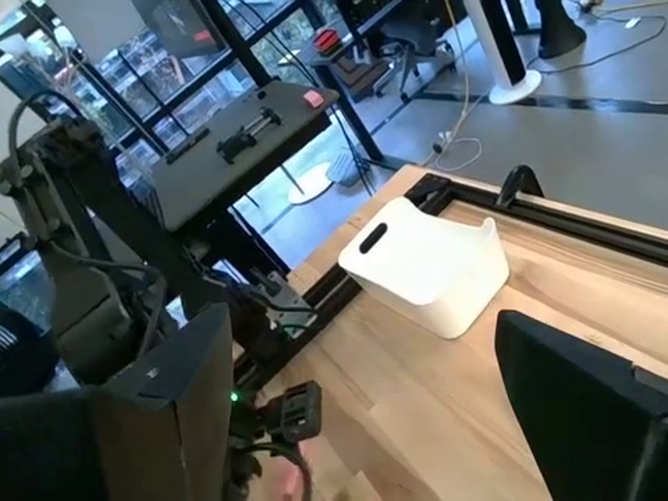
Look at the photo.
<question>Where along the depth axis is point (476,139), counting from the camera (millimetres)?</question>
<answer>2409 mm</answer>
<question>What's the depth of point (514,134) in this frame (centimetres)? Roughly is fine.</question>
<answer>225 cm</answer>
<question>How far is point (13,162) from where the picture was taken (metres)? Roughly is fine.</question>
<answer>0.43 m</answer>
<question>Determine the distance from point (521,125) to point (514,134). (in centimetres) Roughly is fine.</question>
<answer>6 cm</answer>
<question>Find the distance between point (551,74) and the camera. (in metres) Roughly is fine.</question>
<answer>2.44 m</answer>
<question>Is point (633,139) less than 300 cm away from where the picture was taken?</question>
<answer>yes</answer>
